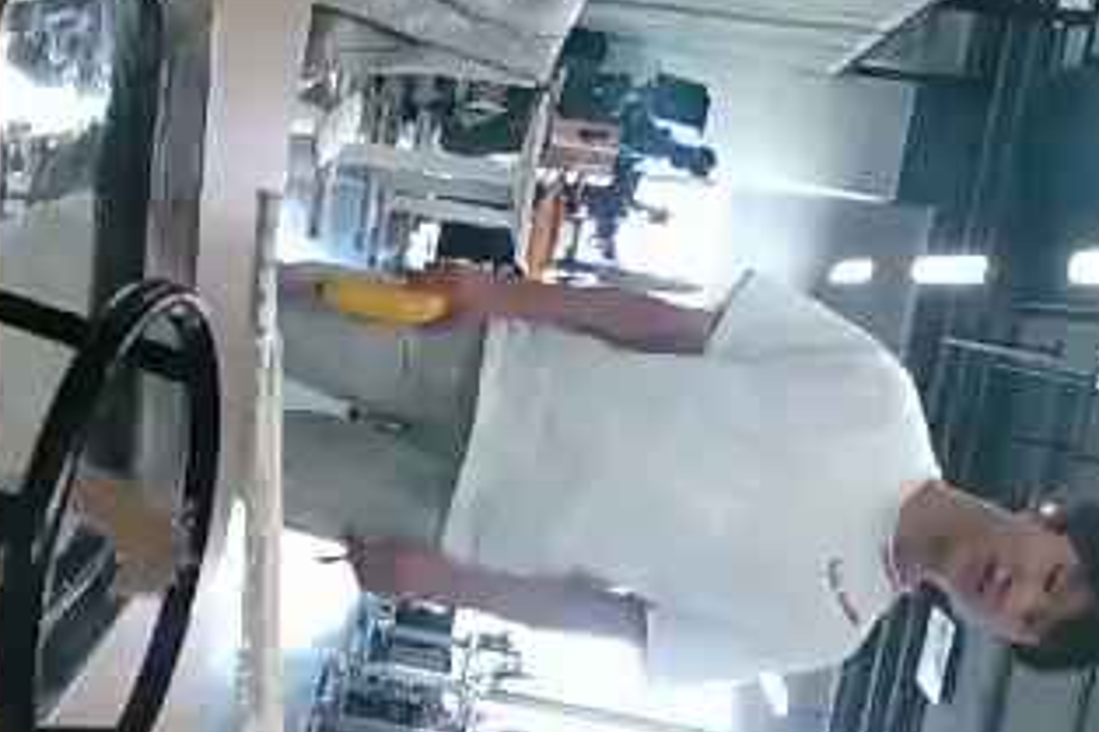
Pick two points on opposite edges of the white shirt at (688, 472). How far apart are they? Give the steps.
Actual size ≈ 56.3 cm
Endpoints: (477, 404), (890, 538)
Size in pixels = √((890 − 477)² + (538 − 404)²) = 434 px
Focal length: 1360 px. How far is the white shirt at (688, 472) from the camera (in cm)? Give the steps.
Depth = focal length × actual size ÷ size in pixels = 1360 × 56.3 ÷ 434 = 176.4 cm
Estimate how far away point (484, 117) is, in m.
5.300
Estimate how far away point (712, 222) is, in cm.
628.4
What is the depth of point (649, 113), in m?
6.123
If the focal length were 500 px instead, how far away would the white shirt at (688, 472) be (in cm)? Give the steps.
Depth = focal length × actual size ÷ size in pixels = 500 × 56.3 ÷ 434 = 64.9 cm
